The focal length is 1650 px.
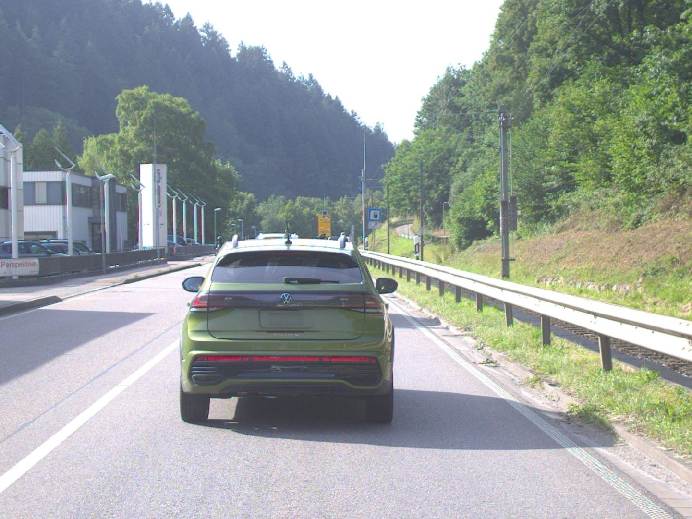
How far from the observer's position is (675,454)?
36.8ft

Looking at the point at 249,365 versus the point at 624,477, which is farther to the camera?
the point at 249,365

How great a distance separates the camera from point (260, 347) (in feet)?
40.0

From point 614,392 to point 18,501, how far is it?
263 inches

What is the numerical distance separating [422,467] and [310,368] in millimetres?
1469

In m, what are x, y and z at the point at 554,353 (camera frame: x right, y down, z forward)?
(2.44, 1.09, 19.24)

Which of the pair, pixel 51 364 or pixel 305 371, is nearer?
pixel 305 371

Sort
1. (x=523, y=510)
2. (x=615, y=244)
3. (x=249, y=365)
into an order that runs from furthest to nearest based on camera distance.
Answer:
(x=615, y=244), (x=249, y=365), (x=523, y=510)

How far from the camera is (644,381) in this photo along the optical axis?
15.6m

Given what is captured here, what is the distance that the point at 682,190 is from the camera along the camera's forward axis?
205 ft

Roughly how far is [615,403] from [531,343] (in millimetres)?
7265

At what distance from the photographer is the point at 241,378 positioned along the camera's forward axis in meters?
12.2

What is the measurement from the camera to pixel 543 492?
990cm

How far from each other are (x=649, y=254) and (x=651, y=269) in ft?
14.2

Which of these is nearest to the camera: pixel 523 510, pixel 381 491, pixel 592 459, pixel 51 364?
pixel 523 510

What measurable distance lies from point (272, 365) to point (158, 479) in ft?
7.06

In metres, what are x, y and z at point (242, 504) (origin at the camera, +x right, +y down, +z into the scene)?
(-0.59, 1.38, 9.32)

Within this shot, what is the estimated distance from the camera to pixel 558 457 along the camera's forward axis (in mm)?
11530

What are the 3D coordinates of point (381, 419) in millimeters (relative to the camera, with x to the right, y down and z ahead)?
(271, 1225, 12648)

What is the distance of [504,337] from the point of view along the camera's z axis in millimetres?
22683

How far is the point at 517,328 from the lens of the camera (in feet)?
80.7

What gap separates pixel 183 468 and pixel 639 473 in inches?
118

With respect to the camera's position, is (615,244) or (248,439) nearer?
(248,439)
